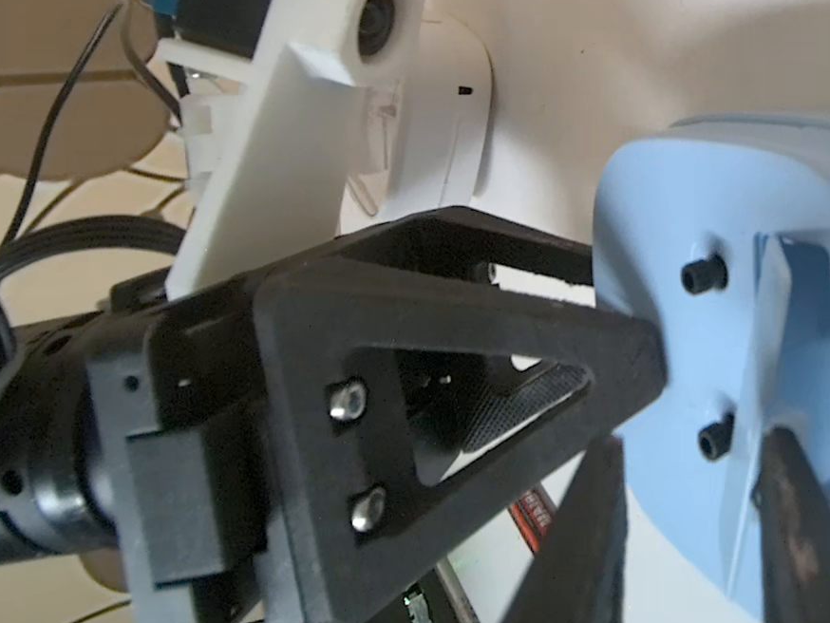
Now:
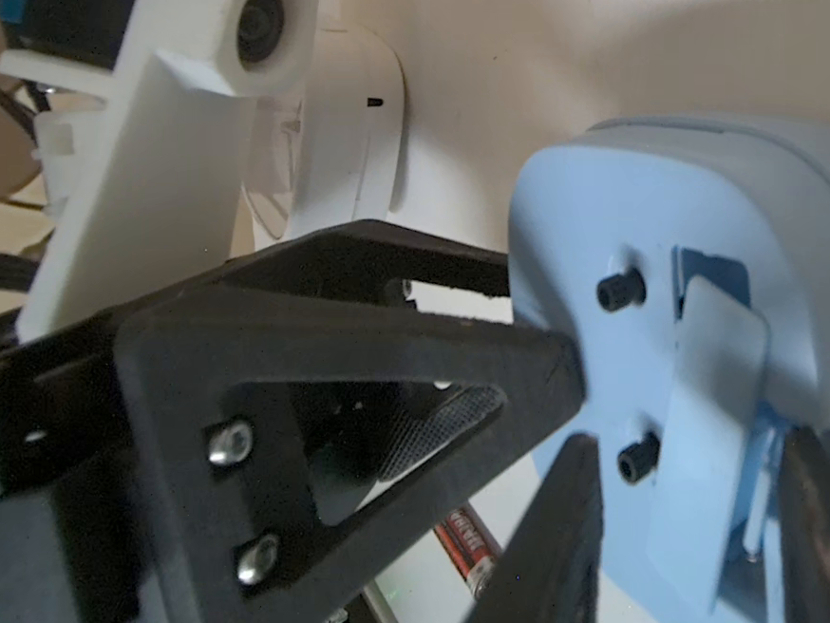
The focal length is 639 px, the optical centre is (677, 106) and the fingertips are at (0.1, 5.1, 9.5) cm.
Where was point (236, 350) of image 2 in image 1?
[356, 316]
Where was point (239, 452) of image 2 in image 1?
[355, 410]
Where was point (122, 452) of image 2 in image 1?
[257, 402]
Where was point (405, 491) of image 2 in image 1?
[499, 458]
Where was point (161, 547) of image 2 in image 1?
[287, 490]
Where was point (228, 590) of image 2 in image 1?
[343, 534]
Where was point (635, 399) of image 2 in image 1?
[715, 381]
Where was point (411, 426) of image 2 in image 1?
[492, 404]
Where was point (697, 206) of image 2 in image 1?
[782, 196]
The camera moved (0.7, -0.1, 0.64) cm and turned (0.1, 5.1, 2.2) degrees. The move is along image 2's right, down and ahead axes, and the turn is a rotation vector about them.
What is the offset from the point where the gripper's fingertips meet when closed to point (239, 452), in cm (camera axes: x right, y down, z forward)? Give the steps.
Match in image 1: (355, 410)
Lens distortion: small
With the camera's turn undone = (355, 410) rotated by (-0.1, -5.1, -2.2) degrees = (293, 441)
Parallax in x = 293 - 239 = 54 px
Pixels from centre = 293 - 677 = -384 px
Depth = (focal length × move right - pixels from centre × move ahead) / parallax = (639 × 0.7 - (-384) × 0.64) / 54 = (447.3 - (-245.76)) / 54 = 693.06 / 54 = 12.8 cm
Right of the camera ≈ -8.8 cm
Down from the camera ≈ 6.5 cm
Offset = (right, down, depth) - fingertips = (-8.8, 6.5, 12.8) - (0.1, 5.1, 9.5) = (-8.9, 1.4, 3.3) cm
Would the fingertips close on that exact spot? no
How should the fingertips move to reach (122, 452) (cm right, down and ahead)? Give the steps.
Match in image 1: (257, 402)
Lens distortion: small
With the camera's turn undone = (257, 402) rotated by (-0.1, -5.1, -2.2) degrees = (183, 441)
Parallax in x = 183 - 122 = 61 px
Pixels from centre = 183 - 677 = -494 px
Depth = (focal length × move right - pixels from centre × move ahead) / parallax = (639 × 0.7 - (-494) × 0.64) / 61 = (447.3 - (-316.16)) / 61 = 763.46 / 61 = 12.5 cm
Right of the camera ≈ -10.9 cm
Down from the camera ≈ 6.3 cm
Offset = (right, down, depth) - fingertips = (-10.9, 6.3, 12.5) - (0.1, 5.1, 9.5) = (-11.0, 1.2, 3.0) cm
Would the fingertips close on that exact spot? no
